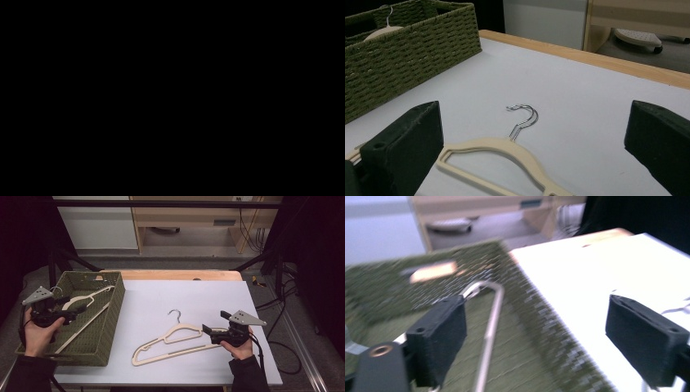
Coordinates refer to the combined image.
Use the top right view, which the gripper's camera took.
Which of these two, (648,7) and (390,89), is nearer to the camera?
(390,89)

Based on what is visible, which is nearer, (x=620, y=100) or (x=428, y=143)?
(x=428, y=143)

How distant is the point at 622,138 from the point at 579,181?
9.4 centimetres

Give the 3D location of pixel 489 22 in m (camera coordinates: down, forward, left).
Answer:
(-0.558, 1.477, 0.209)

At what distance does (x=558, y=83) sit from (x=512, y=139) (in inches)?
6.28

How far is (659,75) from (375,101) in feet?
1.858

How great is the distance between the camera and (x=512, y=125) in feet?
1.039

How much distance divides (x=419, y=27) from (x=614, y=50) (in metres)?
1.725

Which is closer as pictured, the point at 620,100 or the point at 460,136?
the point at 460,136

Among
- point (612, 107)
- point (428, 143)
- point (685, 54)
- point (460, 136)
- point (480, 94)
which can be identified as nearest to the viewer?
point (428, 143)

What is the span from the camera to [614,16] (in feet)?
4.294

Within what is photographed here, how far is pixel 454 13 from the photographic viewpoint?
0.439 meters

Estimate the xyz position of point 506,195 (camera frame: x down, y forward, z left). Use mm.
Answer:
(110, 227, 12)

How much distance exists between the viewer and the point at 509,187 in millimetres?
237

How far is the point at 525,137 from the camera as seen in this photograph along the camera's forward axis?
0.969 ft

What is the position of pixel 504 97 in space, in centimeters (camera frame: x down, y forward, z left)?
(-0.1, 37.4, 2.5)

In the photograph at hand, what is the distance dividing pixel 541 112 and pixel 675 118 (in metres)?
0.261

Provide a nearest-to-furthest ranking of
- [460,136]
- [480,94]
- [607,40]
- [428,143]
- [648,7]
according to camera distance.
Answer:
[428,143], [460,136], [480,94], [648,7], [607,40]

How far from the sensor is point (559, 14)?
1.472 metres

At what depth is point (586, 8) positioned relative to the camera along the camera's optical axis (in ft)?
4.490

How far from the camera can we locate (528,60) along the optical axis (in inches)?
18.85

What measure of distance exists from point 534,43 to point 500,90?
10.07 inches

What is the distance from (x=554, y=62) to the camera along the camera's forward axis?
460 mm
